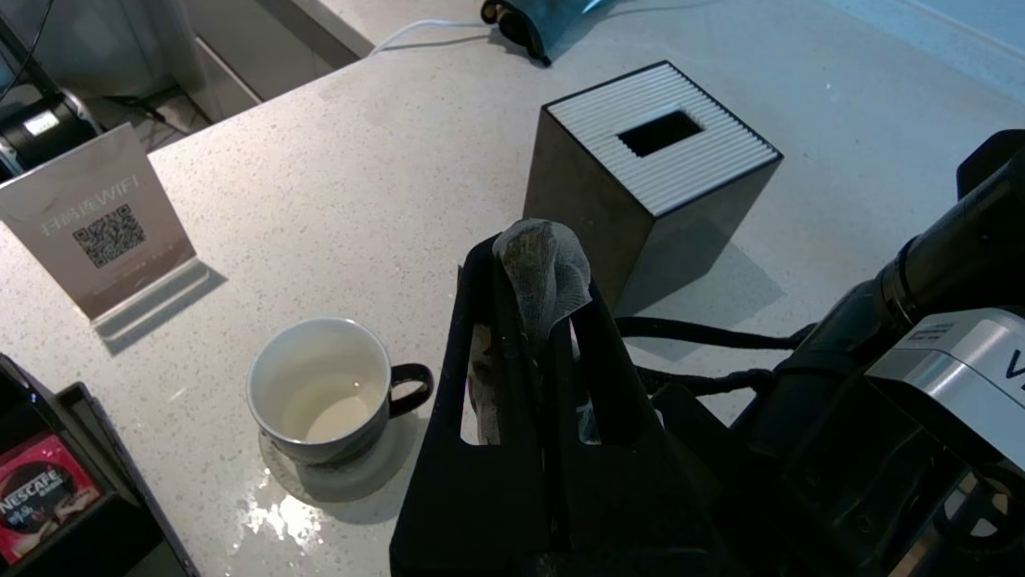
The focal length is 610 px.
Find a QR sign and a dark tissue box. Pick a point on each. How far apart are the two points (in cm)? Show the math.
QR sign: pixel (99, 228), depth ≈ 44.6 cm
Dark tissue box: pixel (656, 162), depth ≈ 43.2 cm
Gap across the image ≈ 41.2 cm
Depth gap = 44.6 − 43.2 = 1.4 cm
Total distance = √(gap across the image² + depth gap²) = √(41.2² + 1.4²) = 41.2 cm
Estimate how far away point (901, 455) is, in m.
0.190
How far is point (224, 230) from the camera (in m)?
0.563
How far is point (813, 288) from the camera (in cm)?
57.0
